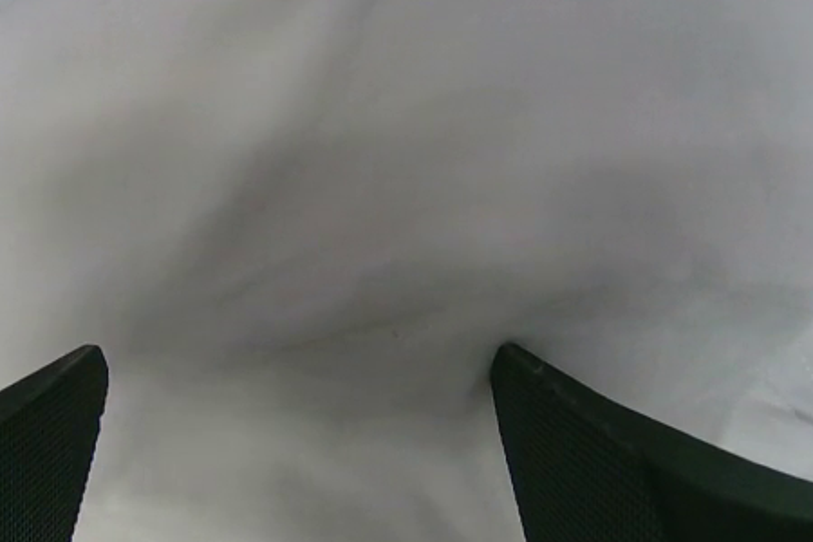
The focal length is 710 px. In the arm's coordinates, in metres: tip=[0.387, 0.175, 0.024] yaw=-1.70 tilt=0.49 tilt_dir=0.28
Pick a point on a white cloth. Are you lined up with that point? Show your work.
White cloth: at (405, 100)
Going straight down, the gripper lands at: (308, 336)
Error right in the image: about 0.019 m
Error up in the image: about 0.053 m
Image right, in the arm's axes = (cos(yaw), sin(yaw)) = (cos(-1.70), sin(-1.70)) = (-0.129, -0.992)
Image up, in the arm's axes = (-sin(yaw), cos(yaw)) = (0.992, -0.129)
Move = error right * image right + error up * image up = 0.019 * (-0.129, -0.992) + 0.053 * (0.992, -0.129) = (0.050, -0.026) m
Goal = tip + move = (0.387, 0.175) + (0.050, -0.026) = (0.437, 0.149) m
Length of the move = sqrt(0.050^2 + (-0.026)^2) = 0.056 m
Lined up (within 0.02 m)? 0.056 >= 0.02, so no
